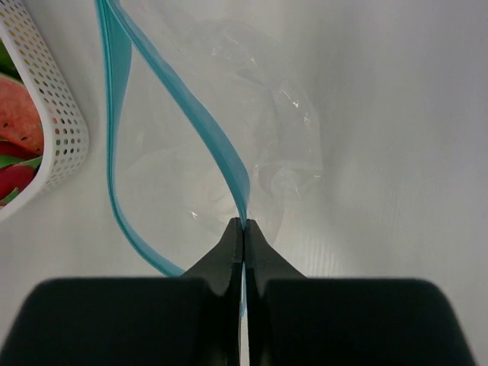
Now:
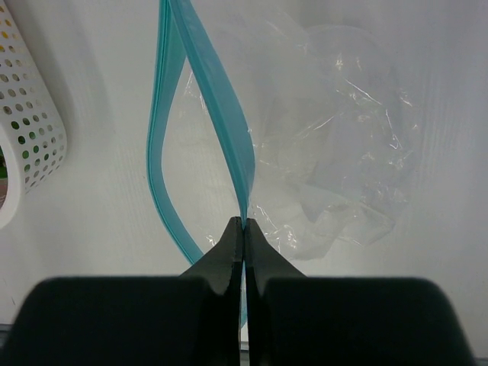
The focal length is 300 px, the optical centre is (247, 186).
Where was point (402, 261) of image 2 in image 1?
hidden
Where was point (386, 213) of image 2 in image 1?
hidden
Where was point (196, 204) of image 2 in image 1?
hidden
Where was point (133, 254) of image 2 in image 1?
hidden
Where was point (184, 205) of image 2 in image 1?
hidden
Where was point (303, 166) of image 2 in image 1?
hidden
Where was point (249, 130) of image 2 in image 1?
hidden
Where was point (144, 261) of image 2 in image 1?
hidden
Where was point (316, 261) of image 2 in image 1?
hidden
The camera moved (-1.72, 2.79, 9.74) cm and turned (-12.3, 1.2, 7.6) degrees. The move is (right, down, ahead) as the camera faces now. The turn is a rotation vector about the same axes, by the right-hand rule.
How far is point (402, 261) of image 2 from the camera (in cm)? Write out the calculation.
Same point in image 1: hidden, so can't triangulate
Estimated depth ≈ 28.3 cm
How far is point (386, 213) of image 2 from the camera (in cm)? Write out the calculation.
Same point in image 1: hidden, so can't triangulate
Estimated depth ≈ 26.9 cm
